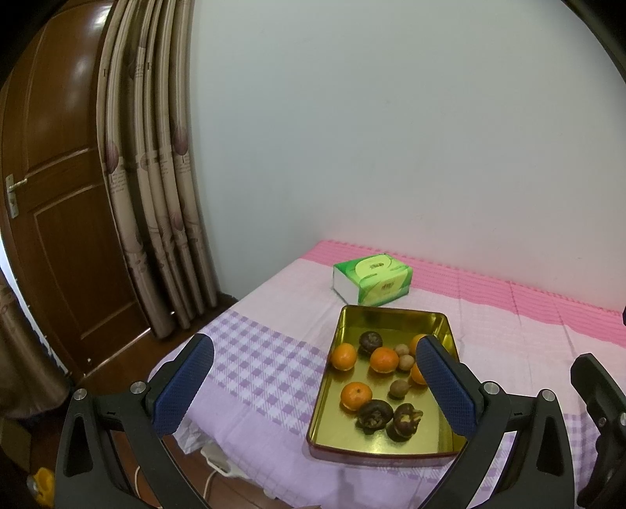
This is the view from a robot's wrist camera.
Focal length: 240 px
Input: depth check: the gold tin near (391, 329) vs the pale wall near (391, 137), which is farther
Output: The pale wall
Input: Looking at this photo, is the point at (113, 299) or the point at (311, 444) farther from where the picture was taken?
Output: The point at (113, 299)
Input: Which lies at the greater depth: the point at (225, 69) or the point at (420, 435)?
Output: The point at (225, 69)
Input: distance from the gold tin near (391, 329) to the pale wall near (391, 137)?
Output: 45 cm
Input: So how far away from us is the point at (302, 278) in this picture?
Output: 56 cm
